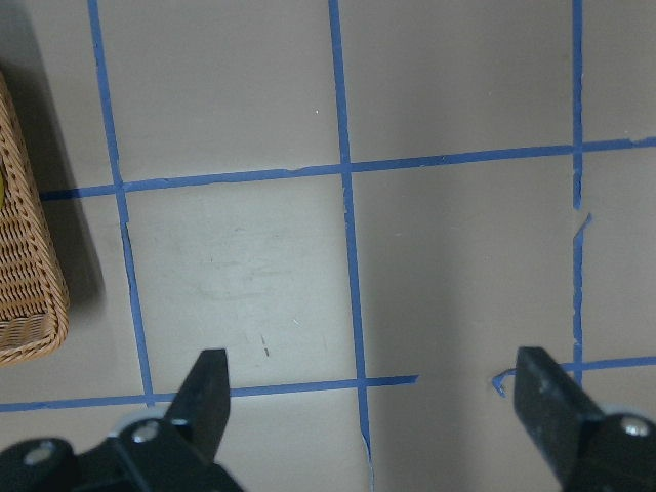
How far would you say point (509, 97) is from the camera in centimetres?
48.8

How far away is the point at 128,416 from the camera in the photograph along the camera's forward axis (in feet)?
1.801

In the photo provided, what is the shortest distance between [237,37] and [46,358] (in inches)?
16.14

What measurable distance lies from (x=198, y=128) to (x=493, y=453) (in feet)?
1.602

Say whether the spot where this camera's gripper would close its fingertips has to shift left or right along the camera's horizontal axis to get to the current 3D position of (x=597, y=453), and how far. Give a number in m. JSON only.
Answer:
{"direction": "right", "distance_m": 0.038}

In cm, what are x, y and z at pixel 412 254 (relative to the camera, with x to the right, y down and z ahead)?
(8.2, 1.1, 51.5)

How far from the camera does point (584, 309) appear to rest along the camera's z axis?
0.523 meters

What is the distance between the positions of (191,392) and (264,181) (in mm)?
402

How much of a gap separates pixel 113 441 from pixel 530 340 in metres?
0.509

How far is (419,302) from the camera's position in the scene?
0.524m

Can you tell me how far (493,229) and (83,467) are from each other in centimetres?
47.2

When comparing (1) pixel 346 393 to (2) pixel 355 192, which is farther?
(1) pixel 346 393

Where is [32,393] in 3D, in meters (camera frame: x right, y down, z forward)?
(-0.347, 0.170, 0.545)

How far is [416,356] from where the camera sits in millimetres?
533

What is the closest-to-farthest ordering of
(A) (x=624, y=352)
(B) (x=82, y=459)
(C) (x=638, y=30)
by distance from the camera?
(B) (x=82, y=459)
(C) (x=638, y=30)
(A) (x=624, y=352)

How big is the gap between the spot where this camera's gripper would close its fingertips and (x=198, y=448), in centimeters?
6.5

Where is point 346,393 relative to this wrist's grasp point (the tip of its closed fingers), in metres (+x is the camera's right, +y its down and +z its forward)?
(0.001, 0.129, 0.382)

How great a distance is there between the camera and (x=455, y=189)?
0.504 metres

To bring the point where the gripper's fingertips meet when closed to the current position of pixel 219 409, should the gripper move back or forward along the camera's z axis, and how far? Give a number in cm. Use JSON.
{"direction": "back", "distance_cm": 2.4}

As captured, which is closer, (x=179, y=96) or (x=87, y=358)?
(x=179, y=96)

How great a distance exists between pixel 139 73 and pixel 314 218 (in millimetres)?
231

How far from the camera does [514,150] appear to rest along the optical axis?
0.496 m

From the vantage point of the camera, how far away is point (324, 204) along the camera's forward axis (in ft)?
1.665

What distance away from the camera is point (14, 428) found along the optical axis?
552 mm

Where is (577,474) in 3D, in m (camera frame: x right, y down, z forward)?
(0.041, 0.039, 0.081)

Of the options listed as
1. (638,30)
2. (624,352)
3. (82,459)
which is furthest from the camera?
(624,352)

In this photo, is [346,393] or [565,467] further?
[346,393]
